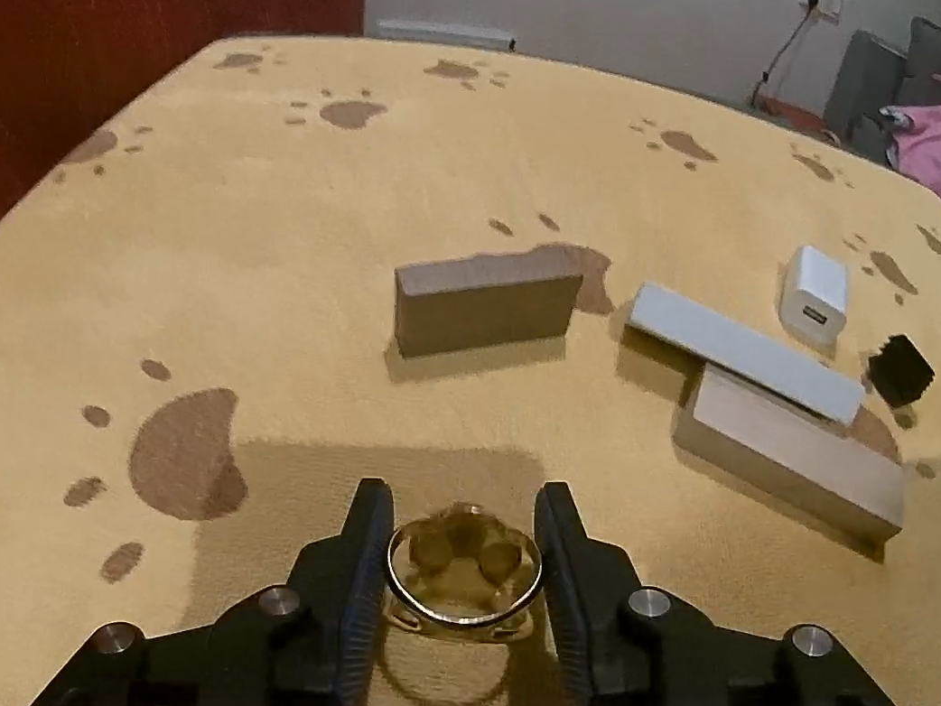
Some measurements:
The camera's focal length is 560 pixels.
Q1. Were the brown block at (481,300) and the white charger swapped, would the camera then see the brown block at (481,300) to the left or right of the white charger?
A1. right

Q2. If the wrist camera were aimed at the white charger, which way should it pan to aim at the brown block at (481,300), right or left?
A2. left

